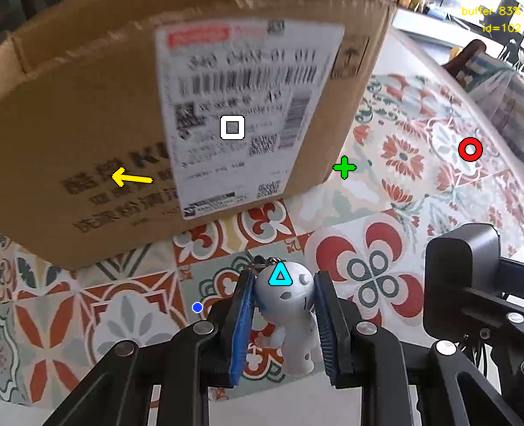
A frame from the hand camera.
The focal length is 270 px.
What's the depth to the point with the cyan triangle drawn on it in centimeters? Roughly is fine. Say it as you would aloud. Eleven centimetres.
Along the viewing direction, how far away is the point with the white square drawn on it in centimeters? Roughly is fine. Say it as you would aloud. Twelve centimetres.
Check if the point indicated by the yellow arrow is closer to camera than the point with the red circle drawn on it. Yes.
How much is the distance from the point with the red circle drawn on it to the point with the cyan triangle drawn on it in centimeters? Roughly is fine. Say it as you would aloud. Thirty-two centimetres.
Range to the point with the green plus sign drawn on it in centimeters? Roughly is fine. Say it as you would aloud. Twenty-three centimetres.
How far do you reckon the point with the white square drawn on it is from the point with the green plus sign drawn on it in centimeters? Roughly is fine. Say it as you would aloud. Fourteen centimetres.
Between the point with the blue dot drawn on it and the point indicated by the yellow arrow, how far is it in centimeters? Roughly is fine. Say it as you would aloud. Eleven centimetres.
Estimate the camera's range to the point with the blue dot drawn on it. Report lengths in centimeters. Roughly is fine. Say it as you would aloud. Seventeen centimetres.
